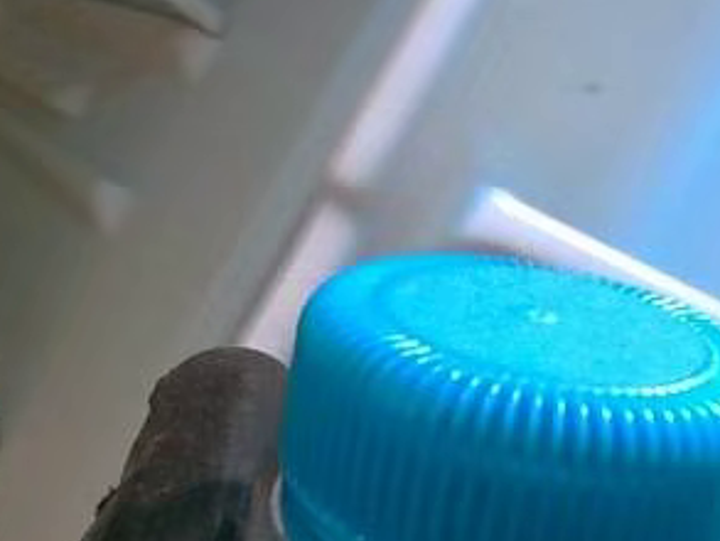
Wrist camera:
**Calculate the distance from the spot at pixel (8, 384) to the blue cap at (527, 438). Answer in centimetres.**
Approximately 36.1 cm.

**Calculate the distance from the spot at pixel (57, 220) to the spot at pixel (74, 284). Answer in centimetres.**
Approximately 4.0 cm.

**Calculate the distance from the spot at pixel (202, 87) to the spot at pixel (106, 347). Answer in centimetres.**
Approximately 10.1 cm.

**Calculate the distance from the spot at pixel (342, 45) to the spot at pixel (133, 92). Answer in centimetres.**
Approximately 11.8 cm.

